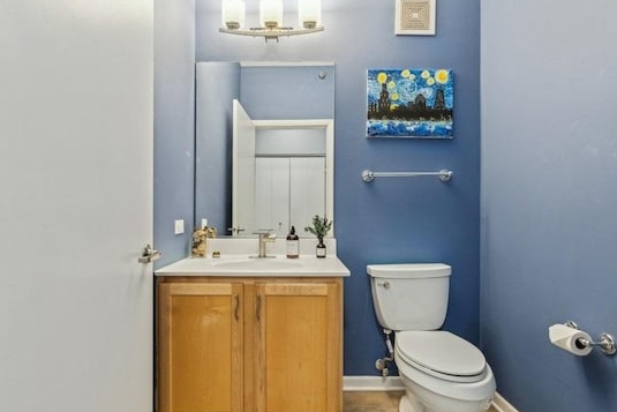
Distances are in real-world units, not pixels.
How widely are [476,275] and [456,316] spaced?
0.95 feet

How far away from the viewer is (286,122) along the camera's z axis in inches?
82.8

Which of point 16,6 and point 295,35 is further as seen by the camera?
point 295,35

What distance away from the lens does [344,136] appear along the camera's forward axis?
2.13 metres

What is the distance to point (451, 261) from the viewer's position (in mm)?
2131

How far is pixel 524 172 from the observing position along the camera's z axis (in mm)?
1759

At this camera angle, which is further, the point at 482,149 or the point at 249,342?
the point at 482,149

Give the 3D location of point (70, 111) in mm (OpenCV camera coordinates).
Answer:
(-559, -222, 782)

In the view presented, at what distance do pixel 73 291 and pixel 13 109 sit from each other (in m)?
0.42

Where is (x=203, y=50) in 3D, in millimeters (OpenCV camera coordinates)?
(-655, -965, 2117)

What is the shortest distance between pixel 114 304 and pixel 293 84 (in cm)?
163

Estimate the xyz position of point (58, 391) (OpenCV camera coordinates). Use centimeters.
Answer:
(-56, 42, 73)

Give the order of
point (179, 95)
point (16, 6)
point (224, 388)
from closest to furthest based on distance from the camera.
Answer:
point (16, 6), point (224, 388), point (179, 95)

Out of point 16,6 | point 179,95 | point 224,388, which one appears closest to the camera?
point 16,6

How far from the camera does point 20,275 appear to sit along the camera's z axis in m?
0.64

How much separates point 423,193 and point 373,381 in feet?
3.93

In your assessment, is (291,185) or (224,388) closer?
(224,388)

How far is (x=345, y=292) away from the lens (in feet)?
6.85

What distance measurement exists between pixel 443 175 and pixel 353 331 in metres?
1.11

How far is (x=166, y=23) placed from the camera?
1.66m

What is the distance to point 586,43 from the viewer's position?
1418 millimetres

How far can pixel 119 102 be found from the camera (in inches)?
39.5

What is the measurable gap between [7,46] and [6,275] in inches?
16.7
